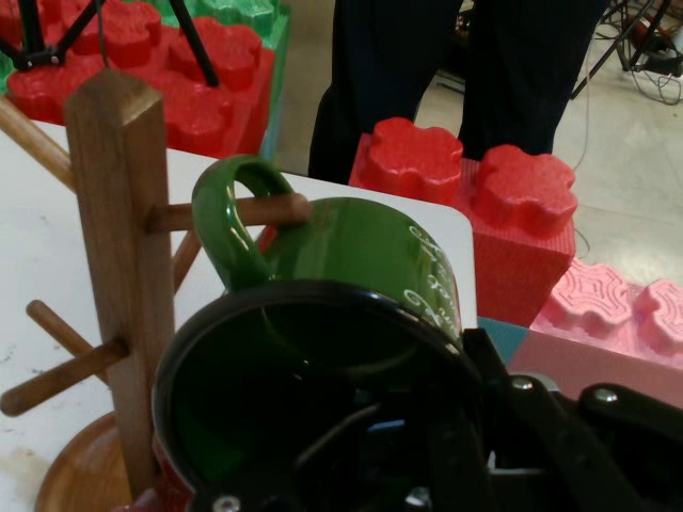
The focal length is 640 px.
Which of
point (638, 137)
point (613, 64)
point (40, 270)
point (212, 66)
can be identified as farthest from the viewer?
point (613, 64)

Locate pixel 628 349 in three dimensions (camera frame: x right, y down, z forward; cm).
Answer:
(41.0, 13.5, 93.4)

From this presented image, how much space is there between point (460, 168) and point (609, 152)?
128.7cm

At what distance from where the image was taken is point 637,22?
7.739 feet

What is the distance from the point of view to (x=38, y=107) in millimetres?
783

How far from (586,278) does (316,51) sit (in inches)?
50.85

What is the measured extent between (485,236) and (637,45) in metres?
1.87

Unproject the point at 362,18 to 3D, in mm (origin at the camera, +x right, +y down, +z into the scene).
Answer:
(28, -333, 911)

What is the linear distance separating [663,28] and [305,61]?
135.4cm

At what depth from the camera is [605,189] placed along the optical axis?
1.78 meters

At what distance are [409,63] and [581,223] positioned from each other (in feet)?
2.95

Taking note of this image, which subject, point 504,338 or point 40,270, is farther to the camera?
point 504,338

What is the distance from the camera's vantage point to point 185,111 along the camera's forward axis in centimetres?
82.0

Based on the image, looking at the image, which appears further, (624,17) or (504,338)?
(624,17)

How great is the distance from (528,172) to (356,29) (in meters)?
0.32

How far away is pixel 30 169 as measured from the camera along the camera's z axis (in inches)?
24.80

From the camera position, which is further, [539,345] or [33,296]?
[539,345]

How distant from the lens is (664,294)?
97.4cm

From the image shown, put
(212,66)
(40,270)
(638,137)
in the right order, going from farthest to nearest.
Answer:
(638,137) → (212,66) → (40,270)

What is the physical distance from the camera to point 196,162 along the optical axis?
0.68 m

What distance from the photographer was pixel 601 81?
2.21 metres

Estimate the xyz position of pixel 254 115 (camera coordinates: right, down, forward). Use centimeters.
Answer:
(-12.8, -20.4, 94.1)

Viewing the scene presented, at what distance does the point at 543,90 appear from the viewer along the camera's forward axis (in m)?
1.01
